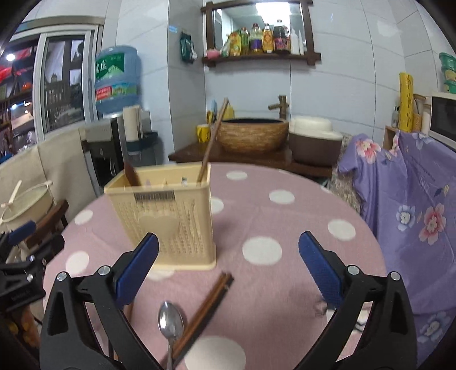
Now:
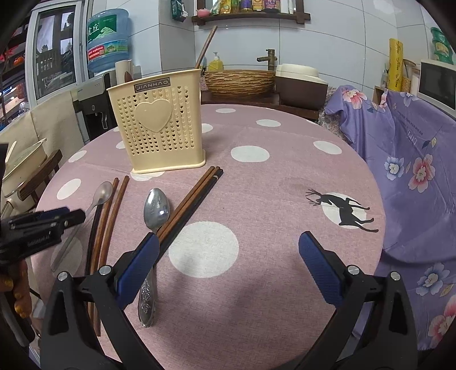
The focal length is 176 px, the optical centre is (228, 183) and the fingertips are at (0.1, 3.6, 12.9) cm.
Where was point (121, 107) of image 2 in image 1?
[122, 210]
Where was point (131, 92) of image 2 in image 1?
[132, 199]
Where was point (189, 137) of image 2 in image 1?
[199, 244]
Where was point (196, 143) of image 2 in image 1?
[206, 249]
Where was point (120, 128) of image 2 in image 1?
[123, 226]
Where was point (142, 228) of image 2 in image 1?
[158, 335]
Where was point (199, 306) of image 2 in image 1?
out of view
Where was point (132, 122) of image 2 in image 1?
[135, 226]
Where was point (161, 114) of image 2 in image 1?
[166, 228]
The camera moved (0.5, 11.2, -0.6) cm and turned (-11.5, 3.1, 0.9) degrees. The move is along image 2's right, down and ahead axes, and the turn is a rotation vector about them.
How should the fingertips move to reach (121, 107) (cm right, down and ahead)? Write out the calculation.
In image 1: (122, 210)
Lens distortion: too large to triangulate
Estimated depth ~ 20.3 cm
Right of the camera ~ -15.6 cm
Down from the camera ~ -11.1 cm
Offset = (right, down, depth) - fingertips = (-15.6, -11.1, 20.3) - (0.1, 3.6, 12.9) = (-15.7, -14.7, 7.4) cm
Is that point where the fingertips would close? no
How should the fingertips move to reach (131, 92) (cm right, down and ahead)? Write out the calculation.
In image 1: (132, 199)
Lens distortion: too large to triangulate
Estimated depth ~ 19.3 cm
Right of the camera ~ -13.5 cm
Down from the camera ~ -12.7 cm
Offset = (right, down, depth) - fingertips = (-13.5, -12.7, 19.3) - (0.1, 3.6, 12.9) = (-13.6, -16.3, 6.4) cm
Is that point where the fingertips would close? no
